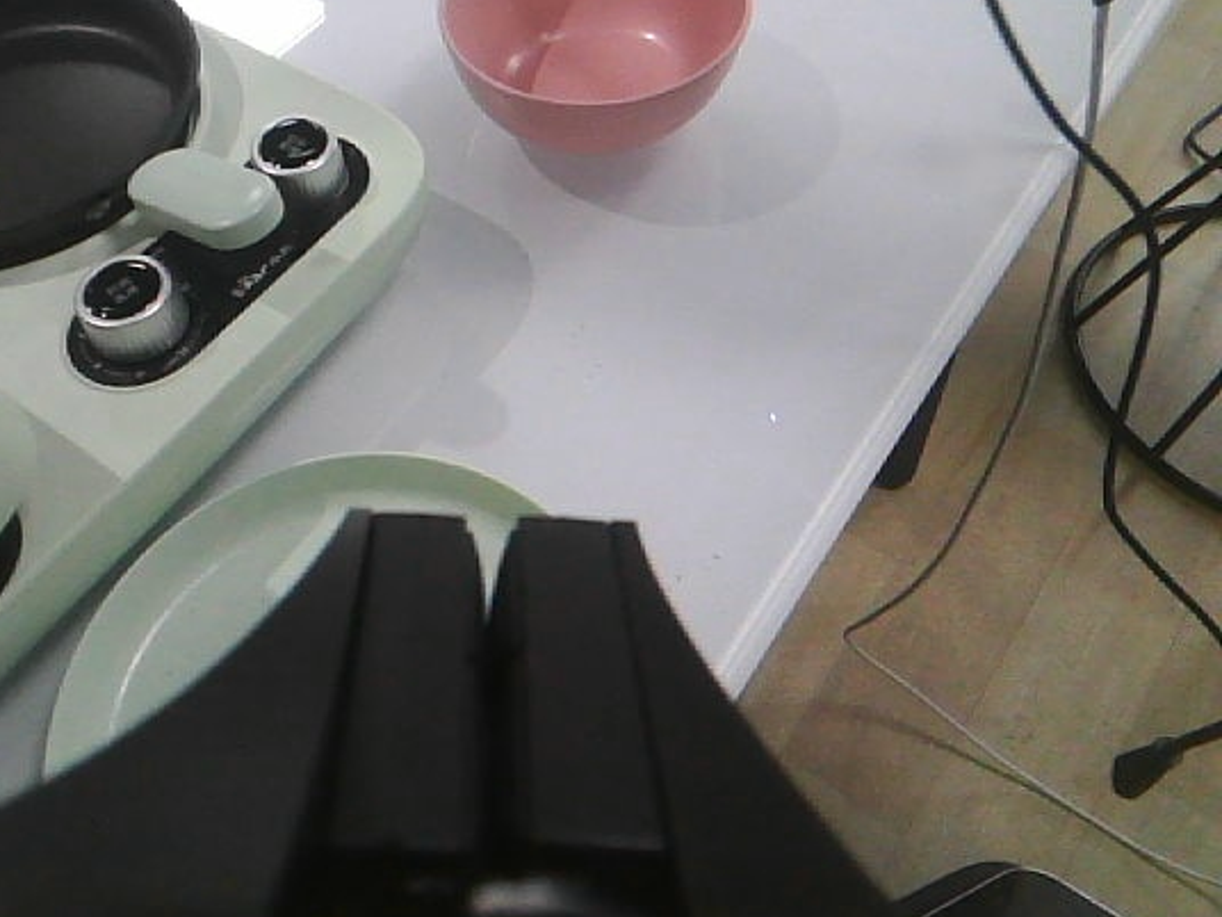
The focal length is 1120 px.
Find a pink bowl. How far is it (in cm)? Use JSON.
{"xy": [596, 23], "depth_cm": 54.6}
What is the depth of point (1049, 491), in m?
1.273
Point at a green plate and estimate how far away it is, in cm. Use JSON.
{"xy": [206, 582], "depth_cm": 38.9}
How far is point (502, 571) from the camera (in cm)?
10.7
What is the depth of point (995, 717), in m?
1.126
